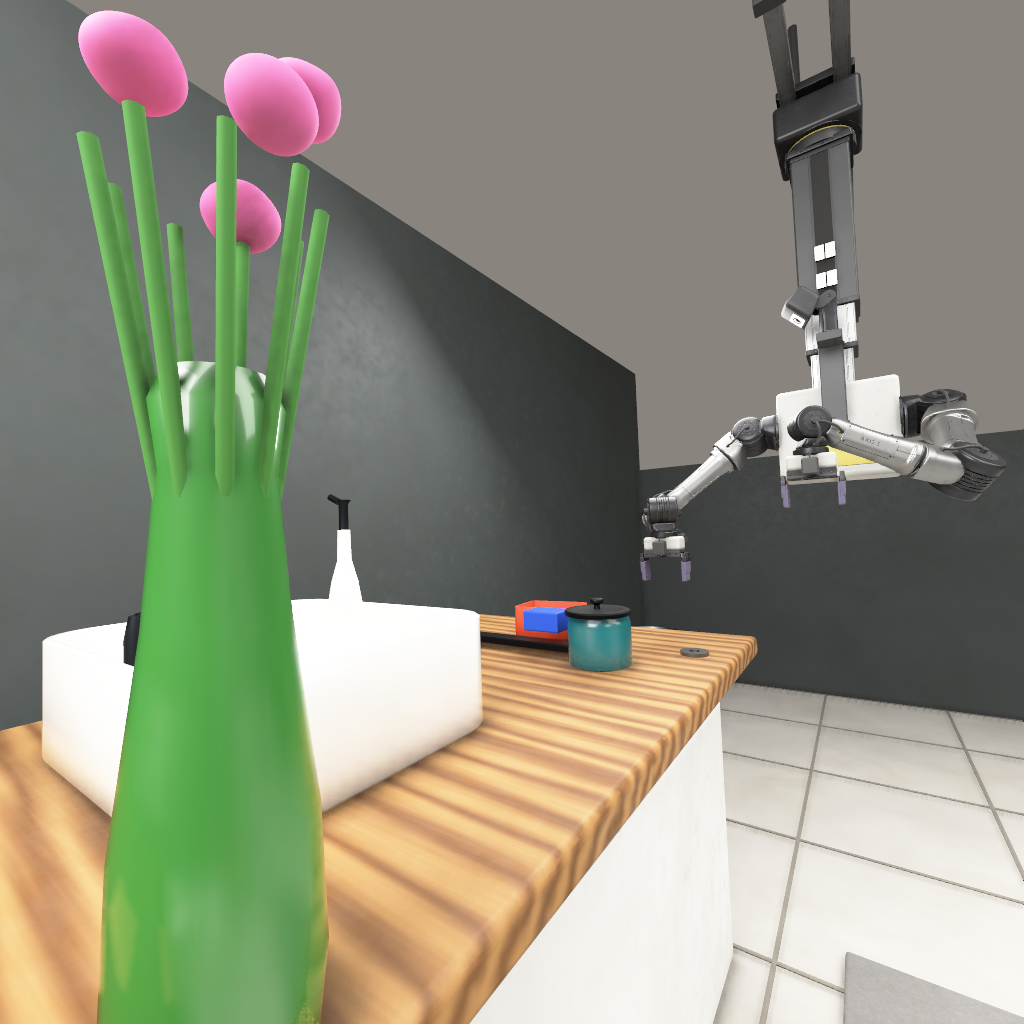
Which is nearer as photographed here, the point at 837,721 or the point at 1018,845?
the point at 1018,845

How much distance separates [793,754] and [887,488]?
5.768 ft

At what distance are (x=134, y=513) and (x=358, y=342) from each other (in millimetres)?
920

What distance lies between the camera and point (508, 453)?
2.519 m

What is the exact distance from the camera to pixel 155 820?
0.809 ft

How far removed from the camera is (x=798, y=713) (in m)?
2.944

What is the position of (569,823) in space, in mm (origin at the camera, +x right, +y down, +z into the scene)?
(59, 318, 505)

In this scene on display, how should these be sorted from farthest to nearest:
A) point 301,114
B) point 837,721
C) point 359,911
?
1. point 837,721
2. point 359,911
3. point 301,114

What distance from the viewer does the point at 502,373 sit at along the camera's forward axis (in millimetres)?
2514

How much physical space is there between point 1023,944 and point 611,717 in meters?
1.529

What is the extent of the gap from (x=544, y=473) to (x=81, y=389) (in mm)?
2035

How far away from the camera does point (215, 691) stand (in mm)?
261

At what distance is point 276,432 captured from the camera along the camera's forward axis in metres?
0.297

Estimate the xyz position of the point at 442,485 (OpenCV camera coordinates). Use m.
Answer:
(-0.295, -0.113, 2.105)

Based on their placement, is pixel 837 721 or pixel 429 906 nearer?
pixel 429 906

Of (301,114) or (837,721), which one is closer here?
(301,114)

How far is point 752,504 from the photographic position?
138.04 inches

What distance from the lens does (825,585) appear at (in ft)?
10.657

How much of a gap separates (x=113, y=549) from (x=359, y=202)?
144.1 cm

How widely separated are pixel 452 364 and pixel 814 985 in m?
2.294

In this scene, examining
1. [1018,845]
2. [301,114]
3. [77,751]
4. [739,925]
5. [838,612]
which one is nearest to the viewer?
[301,114]

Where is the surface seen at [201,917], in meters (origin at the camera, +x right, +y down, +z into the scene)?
(-0.153, 0.199, 0.243)

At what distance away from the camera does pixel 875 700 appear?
3.088 m
